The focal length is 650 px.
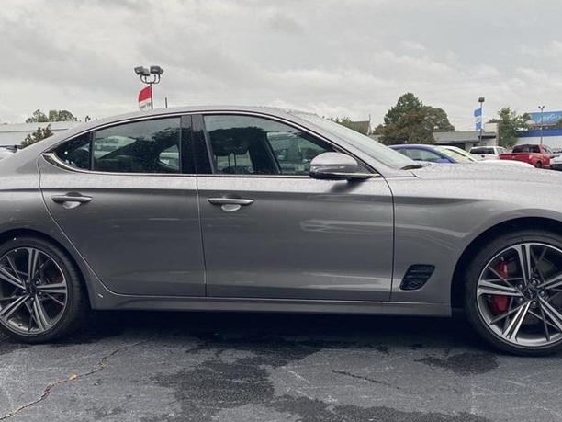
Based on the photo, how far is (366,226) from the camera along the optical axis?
4.09 m

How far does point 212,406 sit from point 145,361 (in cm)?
95

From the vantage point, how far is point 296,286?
420 cm

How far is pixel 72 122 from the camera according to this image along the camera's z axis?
7313 centimetres

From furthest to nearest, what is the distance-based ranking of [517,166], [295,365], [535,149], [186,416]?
[535,149]
[517,166]
[295,365]
[186,416]

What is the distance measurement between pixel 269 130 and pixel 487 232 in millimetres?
1557

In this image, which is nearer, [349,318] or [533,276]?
[533,276]

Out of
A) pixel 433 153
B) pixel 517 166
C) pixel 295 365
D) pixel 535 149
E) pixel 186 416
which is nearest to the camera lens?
pixel 186 416

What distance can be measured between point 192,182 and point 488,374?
222 cm

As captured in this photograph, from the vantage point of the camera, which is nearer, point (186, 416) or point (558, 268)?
point (186, 416)

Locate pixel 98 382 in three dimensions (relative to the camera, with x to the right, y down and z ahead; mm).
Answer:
(-1081, 1019, 3839)

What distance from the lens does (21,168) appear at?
472 centimetres

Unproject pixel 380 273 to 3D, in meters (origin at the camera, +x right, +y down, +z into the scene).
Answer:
(0.63, 0.40, 4.10)

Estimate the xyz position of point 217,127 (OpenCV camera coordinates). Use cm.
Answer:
(-43, -56, 448)

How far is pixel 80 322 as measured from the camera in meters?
4.60

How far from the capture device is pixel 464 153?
19.1m

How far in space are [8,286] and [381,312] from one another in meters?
2.67

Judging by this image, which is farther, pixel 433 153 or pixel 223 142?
pixel 433 153

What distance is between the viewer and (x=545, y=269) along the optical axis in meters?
4.03

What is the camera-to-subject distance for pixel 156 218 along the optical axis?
437 centimetres

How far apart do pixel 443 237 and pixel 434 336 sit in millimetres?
899

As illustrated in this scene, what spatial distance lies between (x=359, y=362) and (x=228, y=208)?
50.9 inches

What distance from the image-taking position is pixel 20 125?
7486 cm
